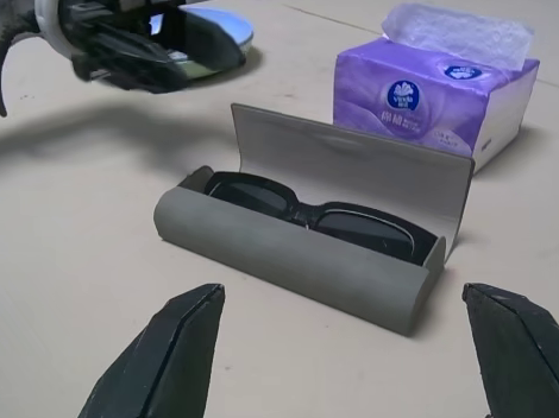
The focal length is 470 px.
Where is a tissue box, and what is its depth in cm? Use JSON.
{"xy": [434, 100], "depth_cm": 30.9}
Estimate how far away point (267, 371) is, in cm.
20.0
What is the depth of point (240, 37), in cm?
49.5
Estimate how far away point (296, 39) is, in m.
0.59
